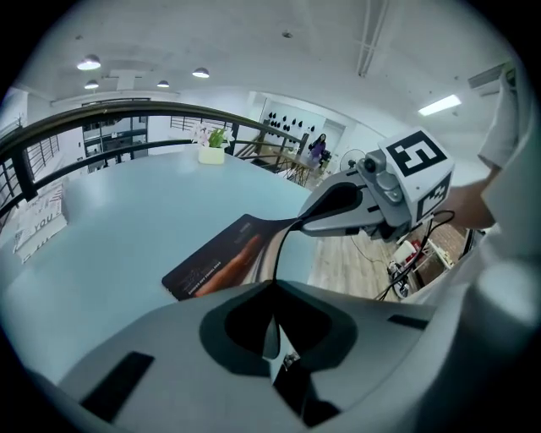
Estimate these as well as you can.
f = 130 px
Is the surface at (374, 274) in excess of 3400 mm from the lens? Format: JSON
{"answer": false}
Is the surface at (289, 265) in excess of 100 mm from the lens? Format: JSON
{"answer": true}
Is the surface at (309, 222) in excess of 200 mm from the lens? Format: JSON
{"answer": false}
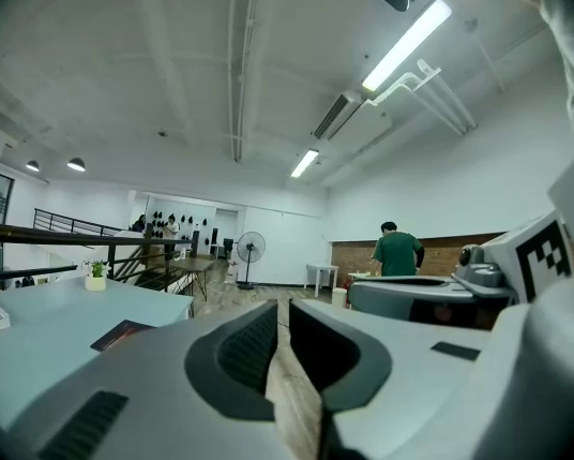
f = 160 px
Is the surface at (408, 214) in excess of 5100 mm from the lens? Format: JSON
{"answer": false}
Is the surface at (389, 162) in excess of 2000 mm from the lens? Format: JSON
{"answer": true}
Is the surface at (208, 208) in excess of 8000 mm from the lens? Format: JSON
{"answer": false}
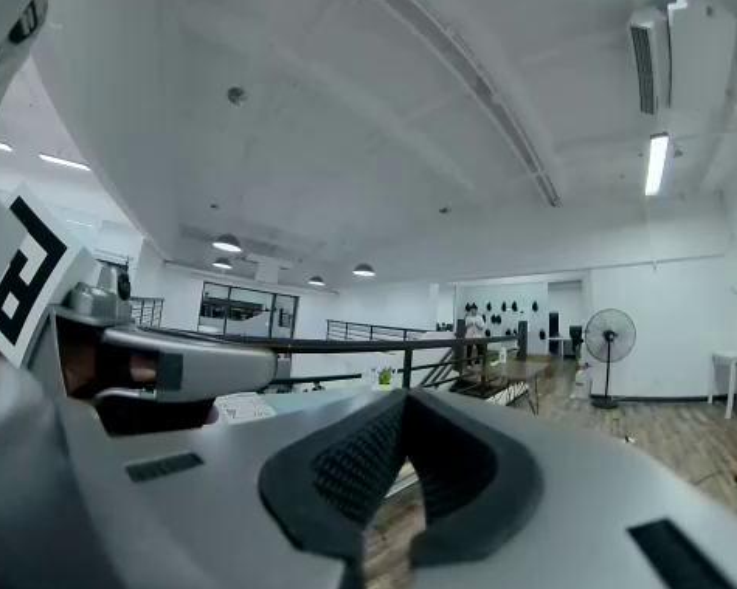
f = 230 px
Is the surface at (574, 241) in excess of 5000 mm from the lens? Format: JSON
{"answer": false}
Is the surface at (491, 99) in excess of 700 mm from the lens? Format: JSON
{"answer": true}
Is the surface at (238, 93) in excess of 4000 mm from the lens? Format: JSON
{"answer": false}
